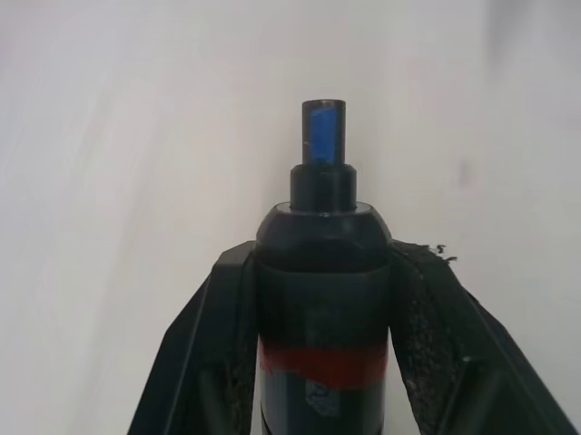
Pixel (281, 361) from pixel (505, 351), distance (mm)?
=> Estimated: 47 mm.
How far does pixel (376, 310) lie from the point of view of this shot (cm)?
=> Somewhere near 8.0 cm.
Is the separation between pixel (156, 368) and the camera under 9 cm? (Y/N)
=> Y
